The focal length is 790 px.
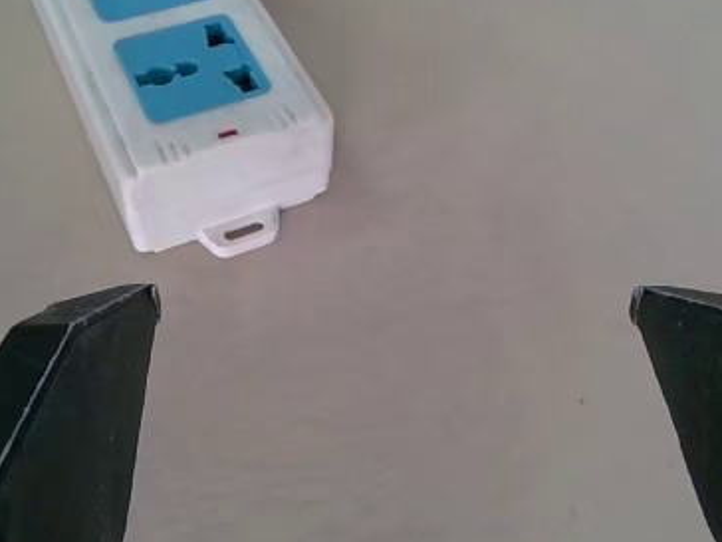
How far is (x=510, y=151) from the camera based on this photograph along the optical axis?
10.28 inches

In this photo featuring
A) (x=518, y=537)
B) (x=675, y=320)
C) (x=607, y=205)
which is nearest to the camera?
(x=675, y=320)

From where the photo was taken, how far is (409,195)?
0.800 ft

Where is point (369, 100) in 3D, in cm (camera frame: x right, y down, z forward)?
(0.3, -5.8, 26.3)

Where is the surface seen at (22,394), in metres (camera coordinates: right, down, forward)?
(-0.029, 0.011, 0.067)

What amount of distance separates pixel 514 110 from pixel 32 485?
0.771ft

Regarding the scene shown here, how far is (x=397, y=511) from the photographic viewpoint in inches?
7.52

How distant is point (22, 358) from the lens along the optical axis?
0.234ft

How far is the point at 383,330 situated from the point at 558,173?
8.7 centimetres

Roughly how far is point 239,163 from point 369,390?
6.8cm

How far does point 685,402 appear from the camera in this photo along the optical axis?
94 millimetres

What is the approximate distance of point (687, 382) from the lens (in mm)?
93

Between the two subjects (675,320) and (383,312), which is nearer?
(675,320)

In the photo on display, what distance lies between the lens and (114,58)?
20.7cm

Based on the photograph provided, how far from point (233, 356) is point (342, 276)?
0.129 ft

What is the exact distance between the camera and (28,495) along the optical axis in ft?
0.208

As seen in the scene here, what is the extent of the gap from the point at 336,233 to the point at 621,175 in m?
0.102

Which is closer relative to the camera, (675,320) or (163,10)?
(675,320)

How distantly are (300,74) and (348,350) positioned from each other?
0.251 feet

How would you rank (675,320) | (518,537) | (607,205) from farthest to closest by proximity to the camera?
(607,205) > (518,537) > (675,320)

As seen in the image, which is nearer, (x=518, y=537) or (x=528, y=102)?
(x=518, y=537)

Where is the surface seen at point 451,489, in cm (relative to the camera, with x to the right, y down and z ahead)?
(2.2, 5.3, 19.5)

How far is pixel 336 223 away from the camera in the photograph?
0.234 m
